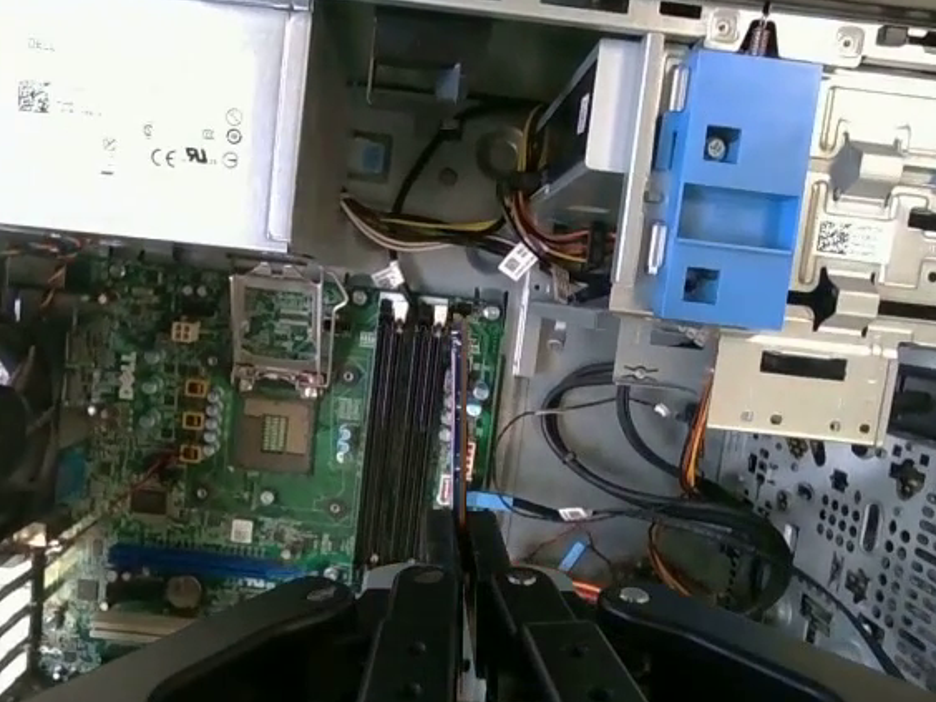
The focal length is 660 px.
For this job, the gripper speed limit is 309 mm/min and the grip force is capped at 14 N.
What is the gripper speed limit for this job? The gripper speed limit is 309 mm/min.
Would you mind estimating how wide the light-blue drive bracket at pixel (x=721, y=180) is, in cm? 4.5 cm
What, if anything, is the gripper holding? A thin strip, seen edge-on, like a memory module
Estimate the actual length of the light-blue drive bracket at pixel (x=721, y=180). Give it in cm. 8.2 cm
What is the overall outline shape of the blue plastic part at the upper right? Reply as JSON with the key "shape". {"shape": "rectangle"}
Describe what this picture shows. A black gripper reaches into an open desktop computer case with a green motherboard, a power supply, cables and a blue plastic bracket.
